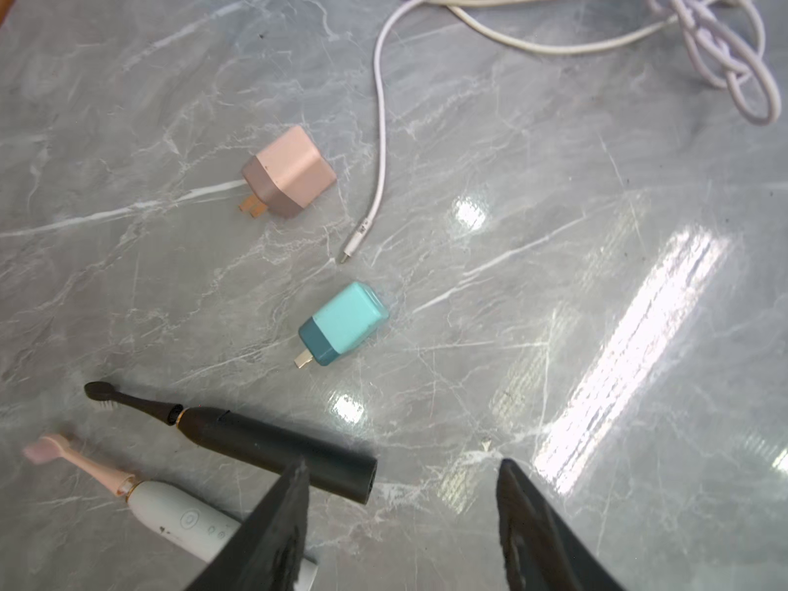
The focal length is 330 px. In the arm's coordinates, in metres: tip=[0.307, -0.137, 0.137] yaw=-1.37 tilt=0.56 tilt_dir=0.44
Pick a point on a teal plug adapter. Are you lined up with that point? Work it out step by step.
Teal plug adapter: at (350, 316)
Where the gripper would land: (433, 387)
Gap right in the picture ~ -0.043 m
Gap up in the picture ~ 0.043 m
Picture right, in the arm's axes = (cos(yaw), sin(yaw)) = (cos(-1.37), sin(-1.37)) = (0.199, -0.980)
Picture up, in the arm's axes = (-sin(yaw), cos(yaw)) = (0.980, 0.199)
Move = gap right * picture right + gap up * picture up = -0.043 * (0.199, -0.980) + 0.043 * (0.980, 0.199) = (0.034, 0.051) m
Target = tip + move = (0.307, -0.137) + (0.034, 0.051) = (0.341, -0.086) m
Length of the move = sqrt(0.034**2 + 0.051**2) = 0.061 m
Lined up (within 0.02 m)? 0.061 >= 0.02, so no
